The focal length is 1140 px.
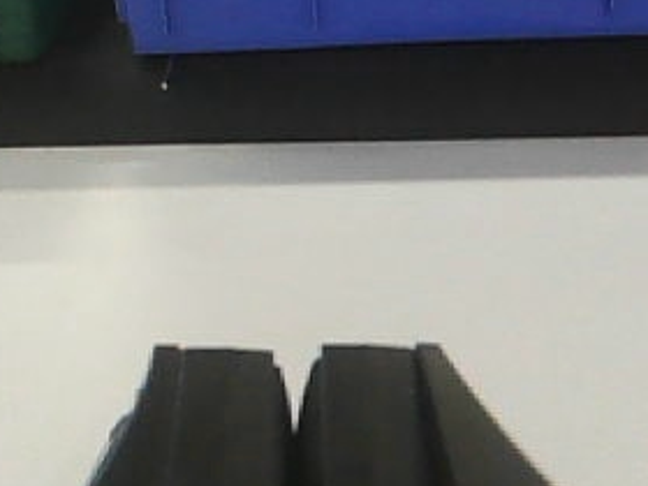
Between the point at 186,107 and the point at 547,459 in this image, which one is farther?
the point at 186,107

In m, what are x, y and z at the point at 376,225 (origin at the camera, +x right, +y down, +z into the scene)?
(0.028, -0.010, 0.630)

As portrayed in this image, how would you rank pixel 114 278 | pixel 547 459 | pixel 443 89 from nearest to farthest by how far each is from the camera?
pixel 547 459, pixel 114 278, pixel 443 89

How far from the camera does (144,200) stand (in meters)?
0.67

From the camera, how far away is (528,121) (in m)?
0.72

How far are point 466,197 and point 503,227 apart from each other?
0.135 feet

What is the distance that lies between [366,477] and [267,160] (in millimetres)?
618

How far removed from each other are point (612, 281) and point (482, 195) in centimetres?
10.9

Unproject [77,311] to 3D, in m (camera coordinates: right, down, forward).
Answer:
(-0.121, 0.033, 0.568)

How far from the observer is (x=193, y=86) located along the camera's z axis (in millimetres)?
748

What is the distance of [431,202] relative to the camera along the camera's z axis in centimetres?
65.1

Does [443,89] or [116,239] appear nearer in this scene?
[116,239]

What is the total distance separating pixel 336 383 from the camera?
11.0cm

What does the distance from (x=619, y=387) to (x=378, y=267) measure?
0.14 metres

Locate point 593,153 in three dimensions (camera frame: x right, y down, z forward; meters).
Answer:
(0.161, -0.054, 0.693)

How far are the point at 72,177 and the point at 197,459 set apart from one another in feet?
2.05

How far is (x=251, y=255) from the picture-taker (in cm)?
60.9

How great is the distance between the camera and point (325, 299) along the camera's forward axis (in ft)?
1.86

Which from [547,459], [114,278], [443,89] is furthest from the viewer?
[443,89]

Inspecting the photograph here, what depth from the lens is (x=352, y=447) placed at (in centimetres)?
10.1

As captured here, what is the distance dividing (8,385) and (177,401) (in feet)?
1.41

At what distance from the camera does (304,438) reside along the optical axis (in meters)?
0.10
